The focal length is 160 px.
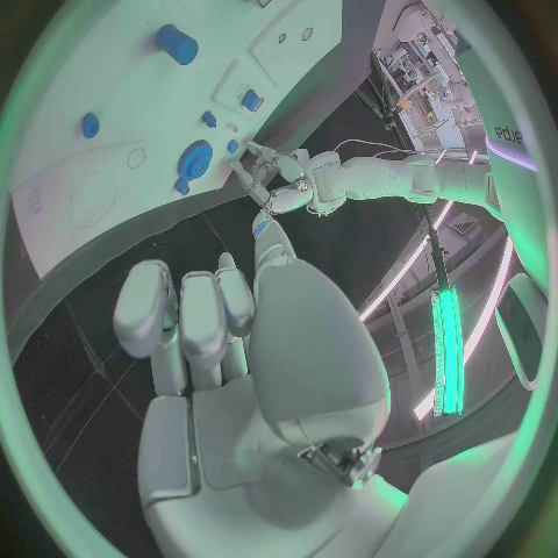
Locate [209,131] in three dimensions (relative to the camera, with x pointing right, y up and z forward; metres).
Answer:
(-0.098, 0.180, 0.189)

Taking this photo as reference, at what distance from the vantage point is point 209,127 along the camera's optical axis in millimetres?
164

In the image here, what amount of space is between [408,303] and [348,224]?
2334 mm

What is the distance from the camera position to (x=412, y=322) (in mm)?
2083

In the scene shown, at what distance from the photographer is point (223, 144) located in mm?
245

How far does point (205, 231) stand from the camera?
901 millimetres

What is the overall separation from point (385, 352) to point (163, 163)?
311.7 centimetres

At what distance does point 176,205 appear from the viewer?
268mm

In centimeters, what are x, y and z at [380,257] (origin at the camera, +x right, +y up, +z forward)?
(89.4, 14.2, 113.1)

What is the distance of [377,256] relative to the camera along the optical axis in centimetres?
112.7

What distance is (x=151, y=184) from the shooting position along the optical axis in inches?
6.68

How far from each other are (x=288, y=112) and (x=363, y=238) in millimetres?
1013

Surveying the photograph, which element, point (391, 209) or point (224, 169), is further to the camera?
point (391, 209)

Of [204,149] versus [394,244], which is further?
[394,244]

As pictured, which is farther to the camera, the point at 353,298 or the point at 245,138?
the point at 353,298

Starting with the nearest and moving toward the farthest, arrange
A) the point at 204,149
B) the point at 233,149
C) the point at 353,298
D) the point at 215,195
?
the point at 204,149, the point at 233,149, the point at 215,195, the point at 353,298

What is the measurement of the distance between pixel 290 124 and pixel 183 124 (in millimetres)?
353

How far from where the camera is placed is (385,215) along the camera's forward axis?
40.44 inches

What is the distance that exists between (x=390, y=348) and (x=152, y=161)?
3.128 metres

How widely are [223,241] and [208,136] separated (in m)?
0.779

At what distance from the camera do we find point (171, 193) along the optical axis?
227 millimetres

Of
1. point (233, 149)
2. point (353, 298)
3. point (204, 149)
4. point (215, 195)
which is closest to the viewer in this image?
point (204, 149)

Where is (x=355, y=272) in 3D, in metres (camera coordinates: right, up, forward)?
(0.650, 0.039, 1.156)
